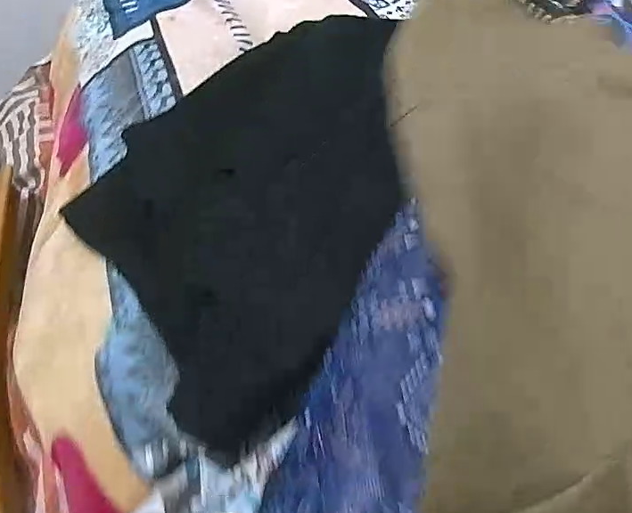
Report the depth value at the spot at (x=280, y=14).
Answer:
45.2 centimeters
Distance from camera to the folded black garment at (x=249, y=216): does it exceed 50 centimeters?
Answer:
no
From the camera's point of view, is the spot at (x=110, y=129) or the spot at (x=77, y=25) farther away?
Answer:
the spot at (x=77, y=25)
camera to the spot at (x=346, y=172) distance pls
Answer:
29.7 centimeters
